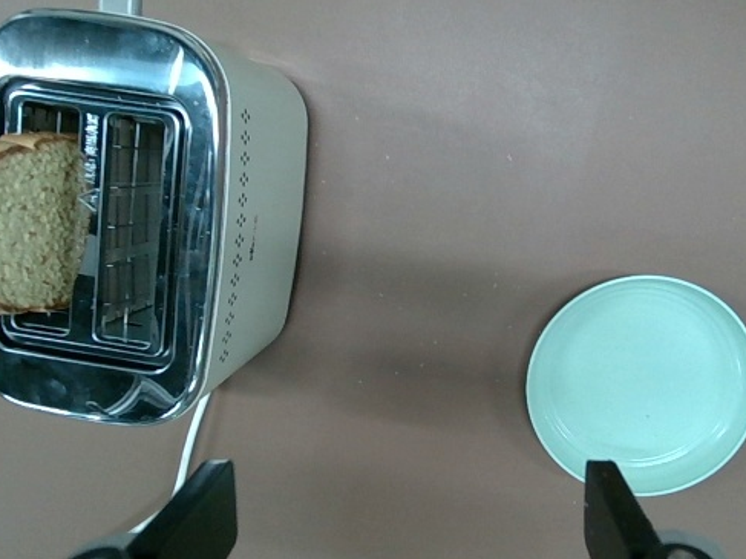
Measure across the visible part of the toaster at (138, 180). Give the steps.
Real size ≈ 24.7 cm
Opposite edges: (129, 424), (145, 17)
Size in pixels = √((145 - 129)² + (424 - 17)²) = 407 px
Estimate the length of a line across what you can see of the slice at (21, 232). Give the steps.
Real size ≈ 10.2 cm
Opposite edges: (21, 135), (21, 311)
Size in pixels = 311 - 135 = 176 px
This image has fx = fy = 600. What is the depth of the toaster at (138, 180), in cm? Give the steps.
Depth = focal length · real size / size in pixels = 600 · 24.7 / 407 = 36.4 cm
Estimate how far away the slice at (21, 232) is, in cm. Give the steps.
Depth = focal length · real size / size in pixels = 600 · 10.2 / 176 = 34.8 cm
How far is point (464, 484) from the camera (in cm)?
55.5
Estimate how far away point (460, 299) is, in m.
0.532
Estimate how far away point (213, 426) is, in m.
0.563
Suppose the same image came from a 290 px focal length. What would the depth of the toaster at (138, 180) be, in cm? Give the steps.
Depth = focal length · real size / size in pixels = 290 · 24.7 / 407 = 17.6 cm
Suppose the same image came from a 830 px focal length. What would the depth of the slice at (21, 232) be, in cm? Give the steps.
Depth = focal length · real size / size in pixels = 830 · 10.2 / 176 = 48.1 cm
